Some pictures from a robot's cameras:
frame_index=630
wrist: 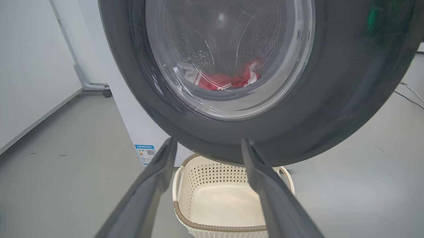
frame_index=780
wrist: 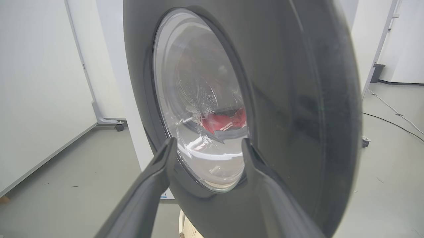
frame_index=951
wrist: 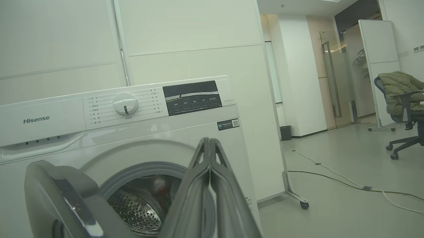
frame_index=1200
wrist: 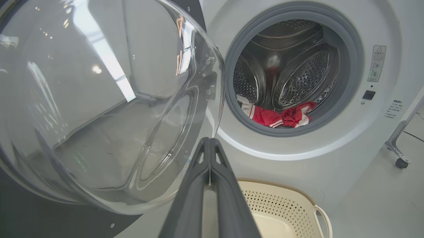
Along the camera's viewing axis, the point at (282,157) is 0.49m out.
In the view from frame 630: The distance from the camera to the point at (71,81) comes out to 0.92m.
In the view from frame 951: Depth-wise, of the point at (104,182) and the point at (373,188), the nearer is the point at (104,182).
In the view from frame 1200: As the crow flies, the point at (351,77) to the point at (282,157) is 0.27m.
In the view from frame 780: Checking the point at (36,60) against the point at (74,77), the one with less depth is the point at (36,60).
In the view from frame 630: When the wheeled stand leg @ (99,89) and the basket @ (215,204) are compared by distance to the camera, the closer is the basket.
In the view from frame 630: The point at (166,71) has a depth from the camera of 0.37m.
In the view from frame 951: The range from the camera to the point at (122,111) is 0.37m.
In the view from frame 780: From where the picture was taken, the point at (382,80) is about 2.32m away.
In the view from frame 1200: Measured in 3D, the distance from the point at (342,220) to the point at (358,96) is 0.45m.
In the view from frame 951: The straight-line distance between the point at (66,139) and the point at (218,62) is 0.83m.
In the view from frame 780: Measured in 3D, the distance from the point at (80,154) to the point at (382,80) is 3.70m.
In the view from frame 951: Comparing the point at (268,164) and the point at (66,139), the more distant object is the point at (268,164).
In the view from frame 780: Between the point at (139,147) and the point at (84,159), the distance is 0.51m.
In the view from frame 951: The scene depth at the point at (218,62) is 0.96m.
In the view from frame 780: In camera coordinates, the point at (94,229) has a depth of 0.50m.
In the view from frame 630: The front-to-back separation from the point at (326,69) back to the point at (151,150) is 0.21m.
